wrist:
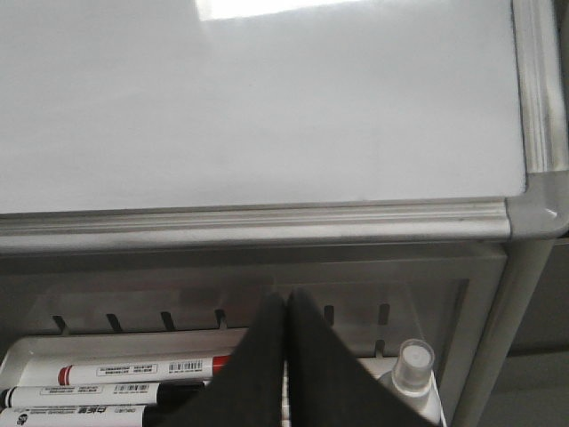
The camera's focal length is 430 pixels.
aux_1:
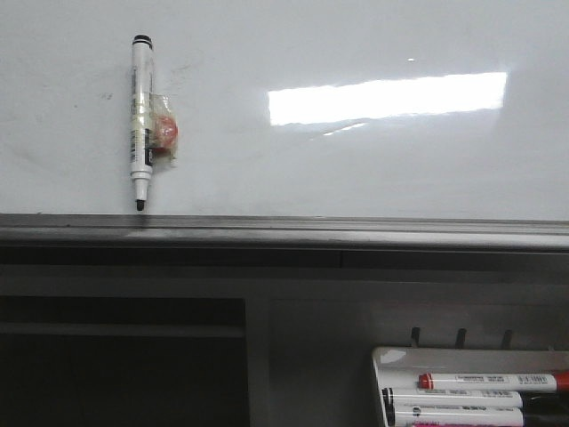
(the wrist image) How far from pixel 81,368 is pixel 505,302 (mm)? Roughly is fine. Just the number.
289
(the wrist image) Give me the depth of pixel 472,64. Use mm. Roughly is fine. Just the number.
219
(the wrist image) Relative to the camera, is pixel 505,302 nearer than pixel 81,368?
yes
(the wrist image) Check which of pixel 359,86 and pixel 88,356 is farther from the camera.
pixel 88,356
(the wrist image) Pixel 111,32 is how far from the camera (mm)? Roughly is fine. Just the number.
223
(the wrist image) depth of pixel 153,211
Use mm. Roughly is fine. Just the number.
217
